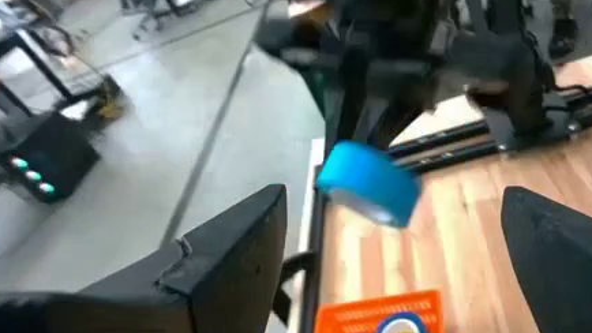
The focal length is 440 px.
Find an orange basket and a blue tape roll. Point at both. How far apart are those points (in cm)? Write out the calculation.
Orange basket: pixel (348, 320), depth ~ 54.0 cm
Blue tape roll: pixel (366, 183), depth ~ 24.6 cm
Offset in the image plane ~ 19.8 cm
Depth offset = 54.0 - 24.6 = 29.4 cm
Distance = sqrt(offset in the image plane**2 + depth offset**2) = sqrt(19.8**2 + 29.4**2) = 35.4 cm
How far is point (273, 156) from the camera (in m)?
2.580
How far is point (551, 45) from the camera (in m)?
2.394
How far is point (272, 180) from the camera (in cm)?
237.8
